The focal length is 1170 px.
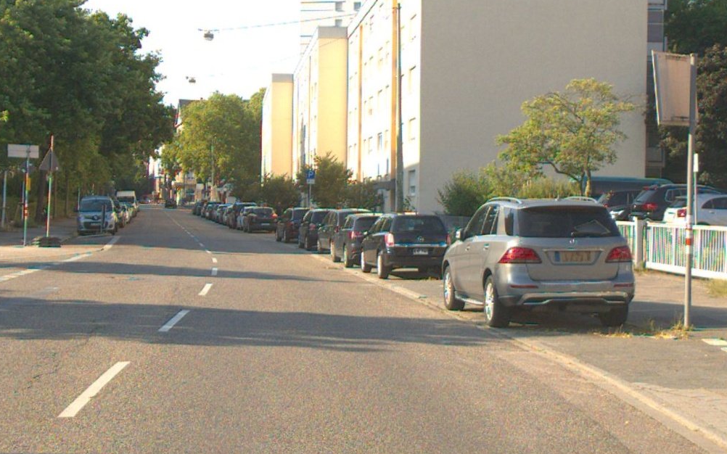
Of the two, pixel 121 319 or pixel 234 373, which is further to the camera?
pixel 121 319

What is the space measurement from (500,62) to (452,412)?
55667 mm

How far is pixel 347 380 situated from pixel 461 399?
130 centimetres

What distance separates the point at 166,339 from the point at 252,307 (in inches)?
190

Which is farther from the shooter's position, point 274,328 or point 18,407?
point 274,328

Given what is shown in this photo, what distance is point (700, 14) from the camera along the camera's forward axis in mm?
69086

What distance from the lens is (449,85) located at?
2487 inches

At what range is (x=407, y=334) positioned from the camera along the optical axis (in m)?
15.2

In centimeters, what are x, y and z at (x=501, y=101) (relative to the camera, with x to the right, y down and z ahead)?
(744, -647, 6353)

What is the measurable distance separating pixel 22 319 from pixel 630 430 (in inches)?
368

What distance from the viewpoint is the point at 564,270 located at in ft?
52.1

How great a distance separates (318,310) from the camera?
18370 millimetres

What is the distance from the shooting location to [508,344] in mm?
14504

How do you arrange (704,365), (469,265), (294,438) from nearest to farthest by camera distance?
(294,438)
(704,365)
(469,265)

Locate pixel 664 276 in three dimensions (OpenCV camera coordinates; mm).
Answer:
(6586, 1038, 26168)

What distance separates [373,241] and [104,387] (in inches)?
763

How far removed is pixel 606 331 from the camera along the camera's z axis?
16.2 meters

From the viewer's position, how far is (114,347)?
12.6 metres

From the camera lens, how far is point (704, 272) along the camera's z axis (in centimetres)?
2447

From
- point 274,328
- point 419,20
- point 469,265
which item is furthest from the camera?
point 419,20

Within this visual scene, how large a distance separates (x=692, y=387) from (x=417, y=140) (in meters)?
53.3

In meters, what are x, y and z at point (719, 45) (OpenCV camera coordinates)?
(18.63, -9.11, 62.36)

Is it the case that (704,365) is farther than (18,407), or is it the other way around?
(704,365)
